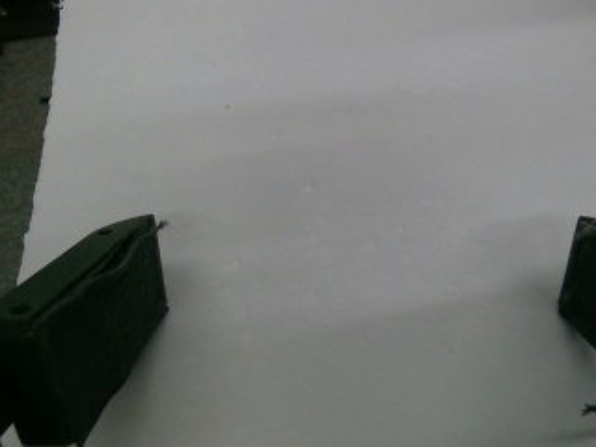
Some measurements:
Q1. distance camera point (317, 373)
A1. 89mm

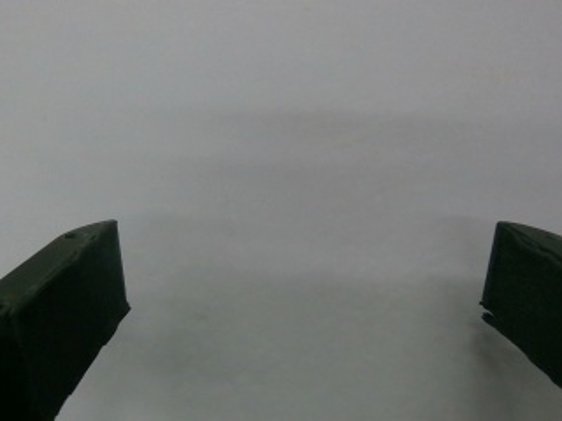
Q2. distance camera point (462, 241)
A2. 138mm

